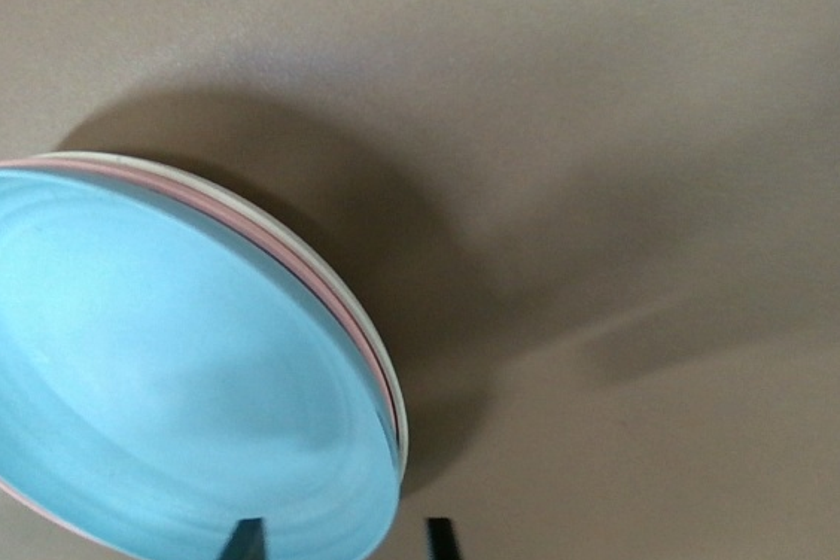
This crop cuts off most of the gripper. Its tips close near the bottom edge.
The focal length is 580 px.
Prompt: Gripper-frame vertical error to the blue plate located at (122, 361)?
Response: Up 4.1 cm

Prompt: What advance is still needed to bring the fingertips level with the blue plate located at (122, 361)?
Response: 7.2 cm

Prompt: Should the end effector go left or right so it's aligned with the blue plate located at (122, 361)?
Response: Left

